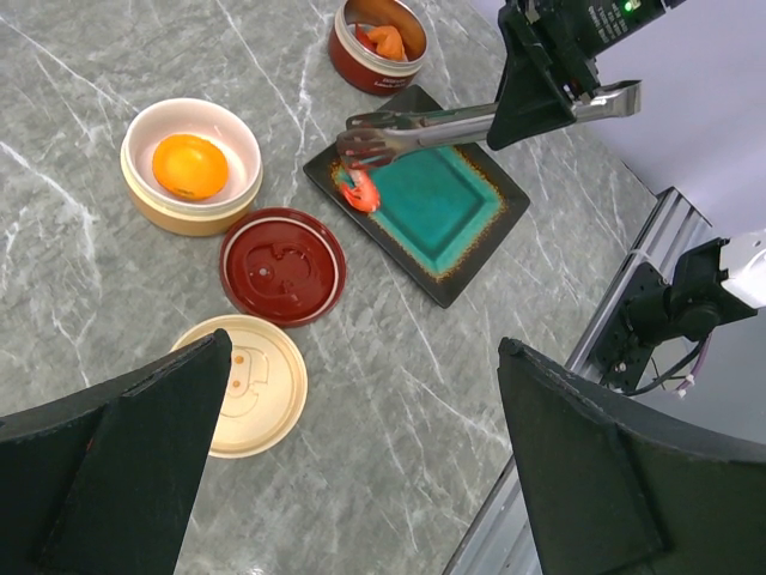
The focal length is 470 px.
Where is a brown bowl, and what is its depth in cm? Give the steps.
Position in the image: (371, 72)
Opposite edges: (328, 47), (426, 47)
Span in the image = 426 - 328 = 98 px
True span ≈ 12.0 cm
Distance = focal length × true span / span in the image = 470 × 12.0 / 98 = 57.6 cm
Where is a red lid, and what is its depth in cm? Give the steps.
Position in the image: (283, 262)
Opposite edges: (222, 243), (341, 288)
Span in the image = √((341 - 222)² + (288 - 243)²) = 127 px
True span ≈ 11.8 cm
Distance = focal length × true span / span in the image = 470 × 11.8 / 127 = 43.7 cm
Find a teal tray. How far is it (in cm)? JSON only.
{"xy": [450, 204], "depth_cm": 54.9}
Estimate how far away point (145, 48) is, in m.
0.48
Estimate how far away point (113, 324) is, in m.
0.38
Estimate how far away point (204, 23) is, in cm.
51.6
